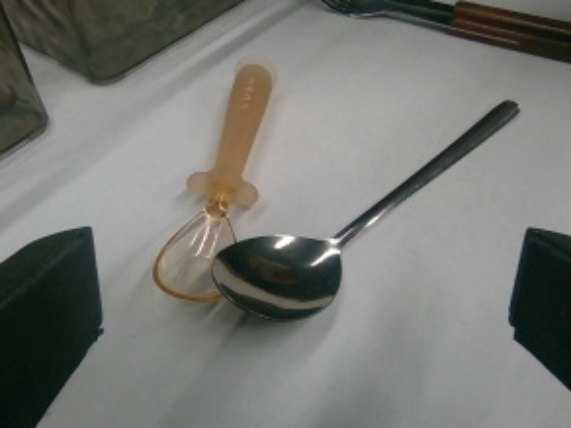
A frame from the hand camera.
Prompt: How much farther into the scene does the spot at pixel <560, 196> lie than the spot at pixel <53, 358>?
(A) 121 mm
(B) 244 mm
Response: A

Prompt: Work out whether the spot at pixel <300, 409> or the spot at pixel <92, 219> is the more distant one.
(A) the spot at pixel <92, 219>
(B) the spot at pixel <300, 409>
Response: A

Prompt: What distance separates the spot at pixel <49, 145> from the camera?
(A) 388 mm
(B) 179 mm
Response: B

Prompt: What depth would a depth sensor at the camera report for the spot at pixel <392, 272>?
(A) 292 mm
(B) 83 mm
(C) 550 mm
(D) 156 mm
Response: D

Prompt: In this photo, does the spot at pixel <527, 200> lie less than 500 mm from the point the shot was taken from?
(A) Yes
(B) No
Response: A

